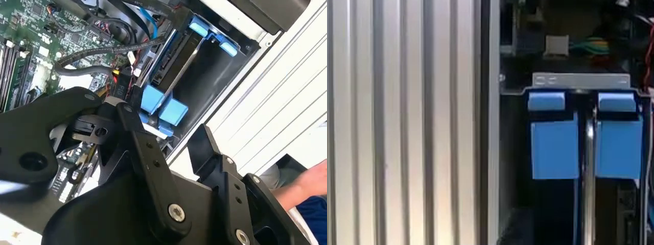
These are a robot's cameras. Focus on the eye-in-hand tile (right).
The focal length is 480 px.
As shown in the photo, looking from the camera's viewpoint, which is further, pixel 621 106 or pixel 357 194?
pixel 357 194

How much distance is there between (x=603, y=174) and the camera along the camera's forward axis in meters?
0.214

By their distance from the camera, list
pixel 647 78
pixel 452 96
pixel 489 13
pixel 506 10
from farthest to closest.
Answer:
pixel 452 96 > pixel 647 78 > pixel 506 10 > pixel 489 13

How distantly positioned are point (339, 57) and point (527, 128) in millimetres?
214

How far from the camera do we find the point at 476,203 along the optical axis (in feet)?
1.268

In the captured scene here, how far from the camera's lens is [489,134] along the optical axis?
0.208m

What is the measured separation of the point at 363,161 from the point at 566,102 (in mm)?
227

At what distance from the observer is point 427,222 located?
1.286ft

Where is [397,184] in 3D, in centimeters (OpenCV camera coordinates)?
(-7.0, 4.7, 39.3)

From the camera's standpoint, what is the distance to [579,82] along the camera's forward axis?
0.211m

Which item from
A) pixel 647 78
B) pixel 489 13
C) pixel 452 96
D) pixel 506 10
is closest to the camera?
pixel 489 13

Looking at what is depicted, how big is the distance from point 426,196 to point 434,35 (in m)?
0.125

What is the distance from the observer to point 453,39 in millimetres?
375

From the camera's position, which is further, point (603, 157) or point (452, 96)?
point (452, 96)

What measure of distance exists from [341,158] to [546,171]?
0.227 meters

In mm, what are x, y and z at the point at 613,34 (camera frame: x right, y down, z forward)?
(84, -60, 316)

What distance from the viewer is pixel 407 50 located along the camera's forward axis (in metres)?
0.381

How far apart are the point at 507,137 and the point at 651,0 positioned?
15.7 centimetres

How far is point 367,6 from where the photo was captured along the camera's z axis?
0.382 metres

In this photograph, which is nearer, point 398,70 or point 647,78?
point 647,78

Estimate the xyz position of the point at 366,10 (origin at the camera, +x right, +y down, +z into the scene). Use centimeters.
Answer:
(-9.5, -8.7, 38.2)

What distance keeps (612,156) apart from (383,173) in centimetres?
22.8

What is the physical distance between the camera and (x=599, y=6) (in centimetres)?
32.6
